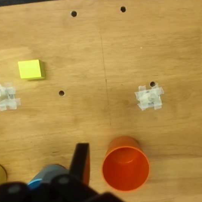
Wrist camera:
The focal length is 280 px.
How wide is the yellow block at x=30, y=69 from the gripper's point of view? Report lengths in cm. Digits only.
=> 4
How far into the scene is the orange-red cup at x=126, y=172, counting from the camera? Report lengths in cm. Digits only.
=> 49
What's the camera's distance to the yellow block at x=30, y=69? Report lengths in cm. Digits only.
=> 45
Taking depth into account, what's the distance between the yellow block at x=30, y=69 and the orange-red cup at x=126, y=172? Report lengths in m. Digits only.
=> 0.24
